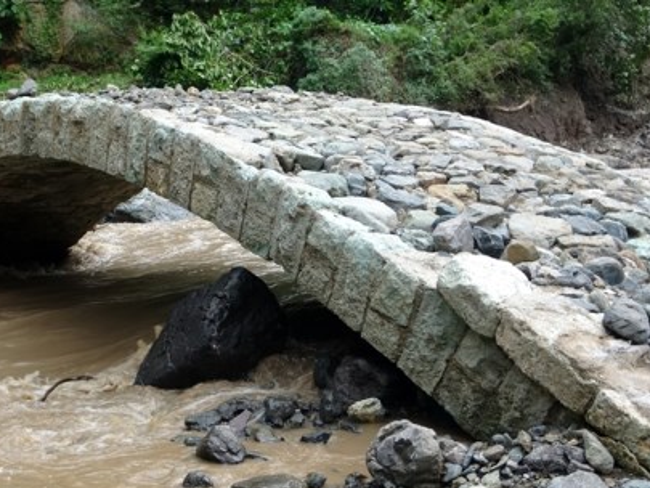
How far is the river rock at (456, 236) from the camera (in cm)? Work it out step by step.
Edge pixels: (432, 233), (473, 233)
True size: about 16.8 cm
Size in the image = 473 - 432 = 41 px
Focal length: about 1080 px
Distance from the camera = focal length * true size / size in the image = 1080 * 16.8 / 41 = 442.5 cm
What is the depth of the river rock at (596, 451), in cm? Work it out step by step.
Edge pixels: (578, 431), (612, 471)
True size: about 16.3 cm
Size in the image = sqrt((612 - 578)^2 + (471 - 431)^2) = 52 px
Distance from the camera = focal length * true size / size in the image = 1080 * 16.3 / 52 = 338.5 cm
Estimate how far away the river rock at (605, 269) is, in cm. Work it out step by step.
Edge pixels: (591, 259), (621, 283)
True size: about 15.2 cm
Size in the image = sqrt((621 - 591)^2 + (283 - 259)^2) = 38 px
Distance from the camera = focal length * true size / size in the image = 1080 * 15.2 / 38 = 432.0 cm
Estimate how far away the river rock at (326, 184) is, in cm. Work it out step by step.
Edge pixels: (301, 171), (348, 194)
True size: about 24.2 cm
Size in the image = sqrt((348 - 301)^2 + (194 - 171)^2) = 52 px
Distance from the camera = focal length * true size / size in the image = 1080 * 24.2 / 52 = 502.6 cm
